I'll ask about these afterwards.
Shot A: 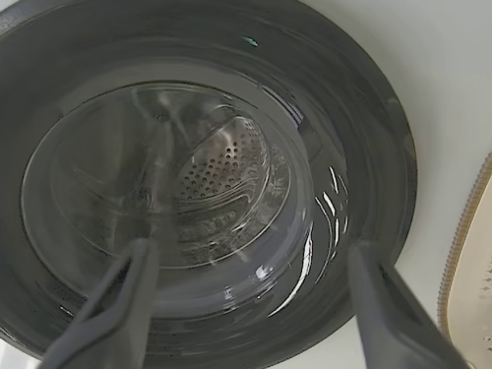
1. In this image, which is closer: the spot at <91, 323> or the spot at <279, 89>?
spot at <91, 323>
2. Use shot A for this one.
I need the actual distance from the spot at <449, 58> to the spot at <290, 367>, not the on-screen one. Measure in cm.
42.6
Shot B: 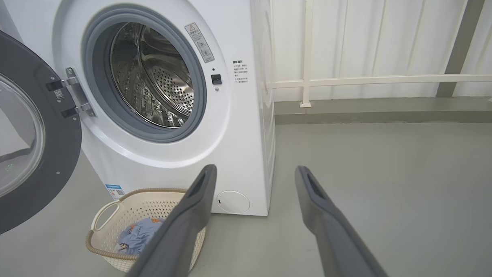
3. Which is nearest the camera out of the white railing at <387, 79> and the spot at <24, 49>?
spot at <24, 49>
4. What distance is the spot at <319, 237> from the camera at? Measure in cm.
7.7
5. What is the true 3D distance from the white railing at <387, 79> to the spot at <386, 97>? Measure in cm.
20.2
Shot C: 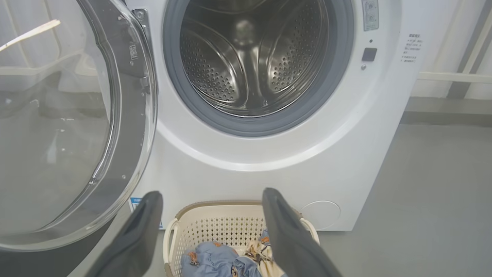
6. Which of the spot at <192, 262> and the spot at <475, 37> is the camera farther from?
spot at <475, 37>
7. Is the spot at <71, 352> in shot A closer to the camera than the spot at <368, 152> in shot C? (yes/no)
Yes
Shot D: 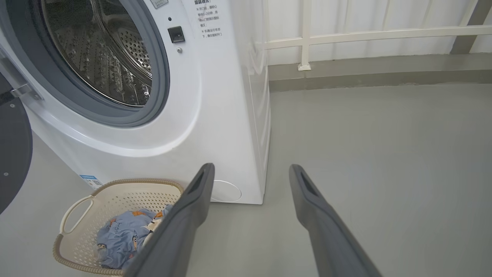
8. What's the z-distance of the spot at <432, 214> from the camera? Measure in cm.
45.2
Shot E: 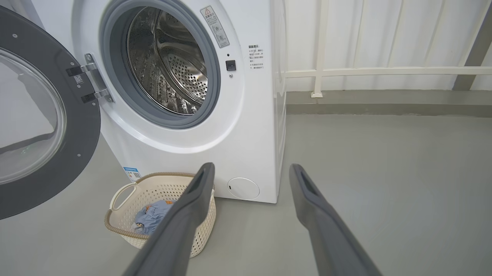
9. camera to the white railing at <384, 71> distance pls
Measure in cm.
108.7
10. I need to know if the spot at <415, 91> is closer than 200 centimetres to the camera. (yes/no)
Yes
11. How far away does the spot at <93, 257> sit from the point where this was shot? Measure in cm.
54.7
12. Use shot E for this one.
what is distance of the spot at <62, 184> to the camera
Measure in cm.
47.8
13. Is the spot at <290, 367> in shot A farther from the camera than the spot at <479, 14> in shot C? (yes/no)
No
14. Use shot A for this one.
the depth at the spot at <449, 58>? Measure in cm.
44.7
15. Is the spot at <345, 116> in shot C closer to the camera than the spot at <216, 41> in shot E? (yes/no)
No
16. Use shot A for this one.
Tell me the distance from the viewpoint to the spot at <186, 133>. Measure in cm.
51.9
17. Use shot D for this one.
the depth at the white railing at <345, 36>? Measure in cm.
98.7
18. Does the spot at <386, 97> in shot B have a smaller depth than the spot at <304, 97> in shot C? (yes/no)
No
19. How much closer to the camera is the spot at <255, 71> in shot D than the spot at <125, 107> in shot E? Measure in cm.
18.3
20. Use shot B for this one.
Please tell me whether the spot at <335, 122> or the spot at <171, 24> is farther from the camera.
spot at <335, 122>
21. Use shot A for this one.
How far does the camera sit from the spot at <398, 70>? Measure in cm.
44.7
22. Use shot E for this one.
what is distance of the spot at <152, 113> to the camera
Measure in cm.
57.5
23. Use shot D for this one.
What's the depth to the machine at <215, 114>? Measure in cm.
35.3
